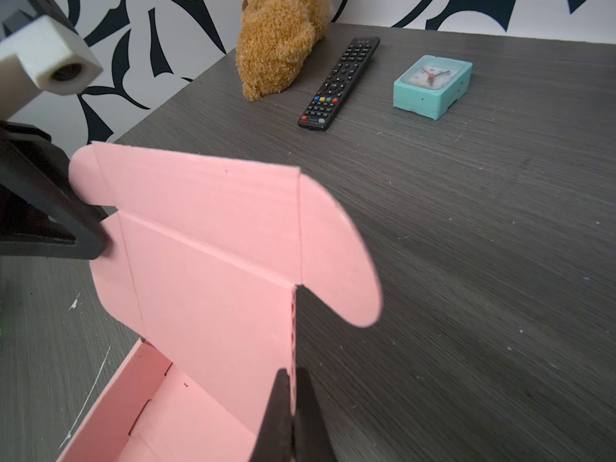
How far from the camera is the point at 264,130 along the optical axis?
38.5 cm

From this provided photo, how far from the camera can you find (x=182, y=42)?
57.8 centimetres

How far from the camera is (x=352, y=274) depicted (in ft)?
0.23

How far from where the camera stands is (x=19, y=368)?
0.27m

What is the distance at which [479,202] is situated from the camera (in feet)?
0.78

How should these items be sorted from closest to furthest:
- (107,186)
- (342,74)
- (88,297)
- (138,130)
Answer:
1. (107,186)
2. (88,297)
3. (342,74)
4. (138,130)

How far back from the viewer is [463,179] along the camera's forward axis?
254 millimetres

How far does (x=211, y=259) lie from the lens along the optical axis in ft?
0.34

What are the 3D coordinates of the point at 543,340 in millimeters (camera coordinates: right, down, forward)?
(149, 66, 174)

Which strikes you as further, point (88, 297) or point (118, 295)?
point (88, 297)

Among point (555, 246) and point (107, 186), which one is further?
point (555, 246)

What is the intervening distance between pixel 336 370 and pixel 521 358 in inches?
4.64

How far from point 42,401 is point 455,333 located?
14.97 inches

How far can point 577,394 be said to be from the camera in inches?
6.21

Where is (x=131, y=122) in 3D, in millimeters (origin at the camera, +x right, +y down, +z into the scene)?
(-411, -236, 576)

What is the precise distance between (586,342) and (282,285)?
7.98 inches

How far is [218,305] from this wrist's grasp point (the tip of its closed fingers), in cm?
4.3

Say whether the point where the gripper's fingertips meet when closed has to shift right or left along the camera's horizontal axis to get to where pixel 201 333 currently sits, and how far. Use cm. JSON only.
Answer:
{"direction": "left", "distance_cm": 4.7}

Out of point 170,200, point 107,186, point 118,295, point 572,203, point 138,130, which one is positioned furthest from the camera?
point 138,130

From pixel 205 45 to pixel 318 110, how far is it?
451mm

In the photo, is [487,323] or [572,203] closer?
[487,323]

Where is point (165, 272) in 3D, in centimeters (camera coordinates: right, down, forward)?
(-7.3, 2.0, 12.8)

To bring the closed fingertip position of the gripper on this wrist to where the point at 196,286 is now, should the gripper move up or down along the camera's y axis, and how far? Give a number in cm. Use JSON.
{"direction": "up", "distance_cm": 2.7}

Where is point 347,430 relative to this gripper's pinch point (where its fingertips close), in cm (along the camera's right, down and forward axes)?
(3.3, 7.2, 7.8)

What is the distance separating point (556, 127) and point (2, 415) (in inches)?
23.84

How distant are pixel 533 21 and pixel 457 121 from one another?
0.679 feet

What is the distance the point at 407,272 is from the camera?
0.717ft
